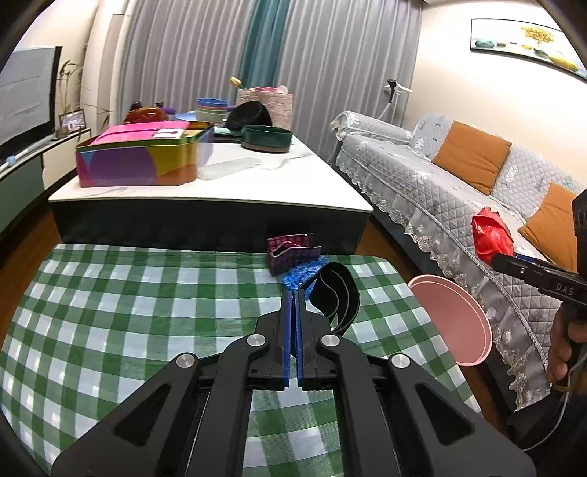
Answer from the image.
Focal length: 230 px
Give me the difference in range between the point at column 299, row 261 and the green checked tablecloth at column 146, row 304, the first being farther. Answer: by 9.9 centimeters
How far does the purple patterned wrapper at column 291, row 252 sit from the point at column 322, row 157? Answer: 210.6 centimeters
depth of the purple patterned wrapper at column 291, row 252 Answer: About 32.5 centimeters.
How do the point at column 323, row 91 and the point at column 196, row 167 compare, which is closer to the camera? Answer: Looks like the point at column 196, row 167.
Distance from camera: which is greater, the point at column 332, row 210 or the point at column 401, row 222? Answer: Looks like the point at column 401, row 222.
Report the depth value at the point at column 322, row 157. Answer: Looks like 221.9 centimeters.
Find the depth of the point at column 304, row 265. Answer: 33.8 centimeters, roughly.
